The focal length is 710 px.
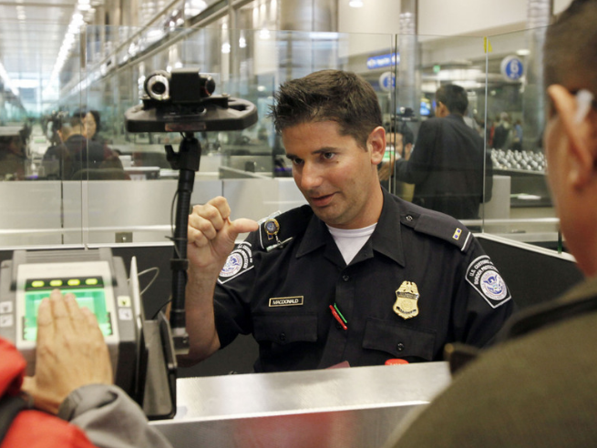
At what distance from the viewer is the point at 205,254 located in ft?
4.78

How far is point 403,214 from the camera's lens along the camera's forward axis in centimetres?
186

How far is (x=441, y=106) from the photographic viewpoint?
5.00m

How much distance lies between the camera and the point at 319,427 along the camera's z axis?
992mm

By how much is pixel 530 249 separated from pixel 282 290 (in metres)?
2.14

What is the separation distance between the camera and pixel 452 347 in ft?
2.13

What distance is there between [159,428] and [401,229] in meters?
1.03

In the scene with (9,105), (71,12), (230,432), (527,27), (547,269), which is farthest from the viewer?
(71,12)

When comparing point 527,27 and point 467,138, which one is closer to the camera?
point 467,138

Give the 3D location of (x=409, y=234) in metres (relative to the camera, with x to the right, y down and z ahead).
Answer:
(0.28, 0.03, 1.82)

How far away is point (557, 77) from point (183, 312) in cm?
63

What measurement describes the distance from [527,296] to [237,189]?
6.40 feet

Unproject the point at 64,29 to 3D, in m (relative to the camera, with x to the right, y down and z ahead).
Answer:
(-1.37, -1.14, 4.14)

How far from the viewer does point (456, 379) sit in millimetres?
489

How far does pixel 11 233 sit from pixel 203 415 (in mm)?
3737

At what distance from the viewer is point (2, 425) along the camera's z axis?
64 cm

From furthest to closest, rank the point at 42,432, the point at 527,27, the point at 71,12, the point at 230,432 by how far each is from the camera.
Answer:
the point at 71,12 → the point at 527,27 → the point at 230,432 → the point at 42,432

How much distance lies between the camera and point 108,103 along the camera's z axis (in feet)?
14.3

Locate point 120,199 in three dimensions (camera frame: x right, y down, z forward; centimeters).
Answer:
(-110, -15, 439)

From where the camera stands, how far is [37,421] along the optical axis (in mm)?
666

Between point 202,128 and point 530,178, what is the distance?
3990 millimetres

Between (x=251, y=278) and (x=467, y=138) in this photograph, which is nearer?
(x=251, y=278)

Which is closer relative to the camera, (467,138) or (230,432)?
(230,432)
